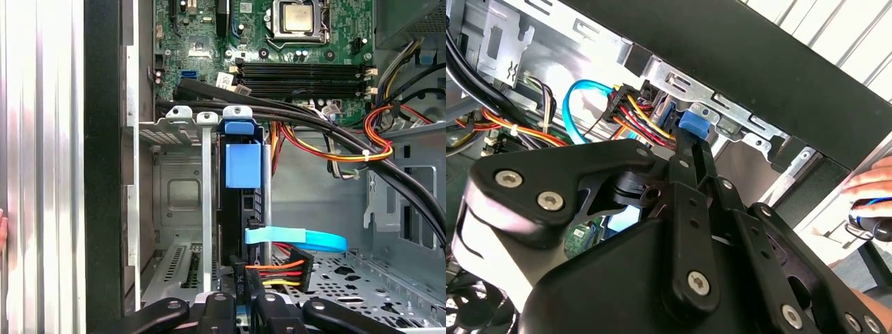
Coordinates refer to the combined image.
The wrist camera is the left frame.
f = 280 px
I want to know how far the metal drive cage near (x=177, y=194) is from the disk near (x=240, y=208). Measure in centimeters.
15.9

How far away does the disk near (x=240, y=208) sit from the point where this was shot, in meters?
0.168

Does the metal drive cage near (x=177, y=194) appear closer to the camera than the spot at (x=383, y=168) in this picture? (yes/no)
no

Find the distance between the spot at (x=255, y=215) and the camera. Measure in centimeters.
16.8

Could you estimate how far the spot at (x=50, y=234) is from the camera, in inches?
12.3

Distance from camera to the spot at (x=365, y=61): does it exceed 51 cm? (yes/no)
no

